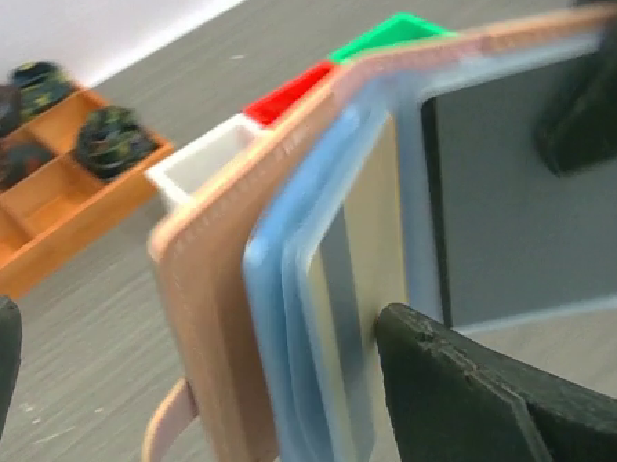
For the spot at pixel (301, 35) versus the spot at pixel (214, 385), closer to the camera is the spot at pixel (214, 385).
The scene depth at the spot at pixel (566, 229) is 171 mm.
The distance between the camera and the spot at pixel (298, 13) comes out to 876 mm.
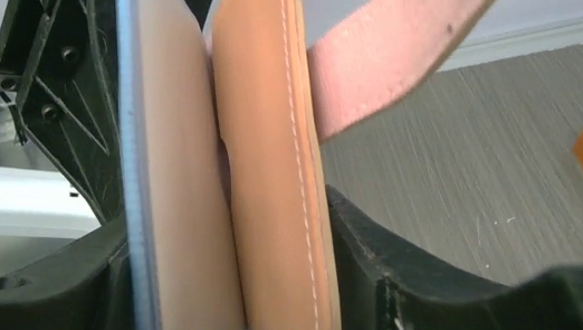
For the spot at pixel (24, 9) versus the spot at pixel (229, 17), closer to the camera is the spot at pixel (229, 17).
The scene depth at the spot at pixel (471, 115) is 668 mm.
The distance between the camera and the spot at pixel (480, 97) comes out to 682 mm.
